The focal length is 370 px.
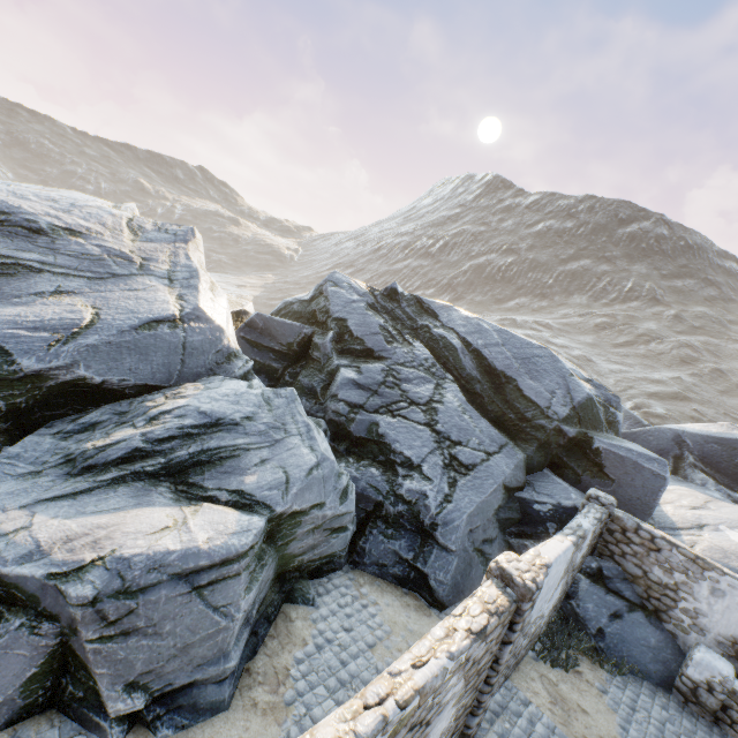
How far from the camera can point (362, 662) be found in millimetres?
7129

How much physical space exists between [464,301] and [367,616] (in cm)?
7153

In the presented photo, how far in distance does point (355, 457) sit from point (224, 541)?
5.14m

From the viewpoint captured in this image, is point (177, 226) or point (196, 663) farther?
point (177, 226)

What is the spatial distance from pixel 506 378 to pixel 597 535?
18.8 feet

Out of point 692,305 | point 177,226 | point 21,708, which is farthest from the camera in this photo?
point 692,305

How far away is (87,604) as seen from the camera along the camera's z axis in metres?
4.98

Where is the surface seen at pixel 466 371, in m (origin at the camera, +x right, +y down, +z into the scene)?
(3.67, 0.11, 13.91)

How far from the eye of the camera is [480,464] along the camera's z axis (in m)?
10.4

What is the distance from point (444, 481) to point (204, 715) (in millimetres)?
6586

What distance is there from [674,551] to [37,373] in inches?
602

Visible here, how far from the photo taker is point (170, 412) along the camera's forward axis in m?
8.56

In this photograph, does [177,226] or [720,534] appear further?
[177,226]

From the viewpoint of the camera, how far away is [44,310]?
9.06 meters

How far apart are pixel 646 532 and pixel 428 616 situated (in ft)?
19.9

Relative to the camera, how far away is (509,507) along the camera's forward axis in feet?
37.3

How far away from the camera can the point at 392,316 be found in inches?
616

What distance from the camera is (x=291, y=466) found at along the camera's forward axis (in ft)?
26.2

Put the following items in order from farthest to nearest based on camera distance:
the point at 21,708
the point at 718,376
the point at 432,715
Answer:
the point at 718,376, the point at 21,708, the point at 432,715

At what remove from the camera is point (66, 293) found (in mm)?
9914

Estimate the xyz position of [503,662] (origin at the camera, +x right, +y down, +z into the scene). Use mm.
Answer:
(2135, 4663, 5863)

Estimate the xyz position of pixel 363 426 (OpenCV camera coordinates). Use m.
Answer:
(-0.15, 1.69, 10.91)
